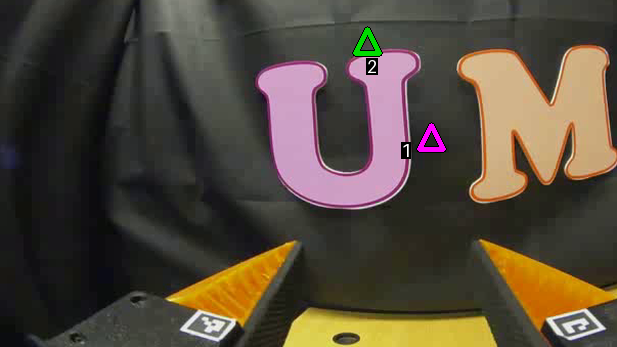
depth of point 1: 19.7 inches
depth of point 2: 20.2 inches
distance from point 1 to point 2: 8.6 inches
